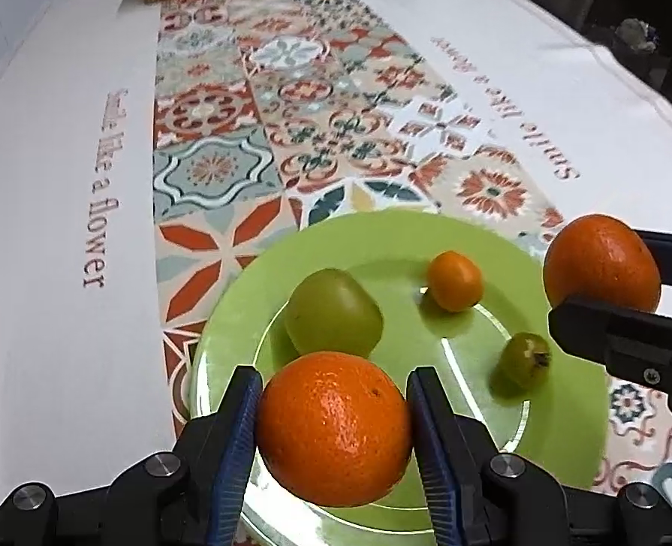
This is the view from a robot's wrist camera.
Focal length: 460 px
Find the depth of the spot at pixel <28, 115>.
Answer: ~42.7 centimetres.
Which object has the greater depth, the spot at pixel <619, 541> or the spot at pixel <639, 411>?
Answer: The spot at pixel <639, 411>.
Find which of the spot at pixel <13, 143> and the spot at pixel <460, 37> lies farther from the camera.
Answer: The spot at pixel <460, 37>.
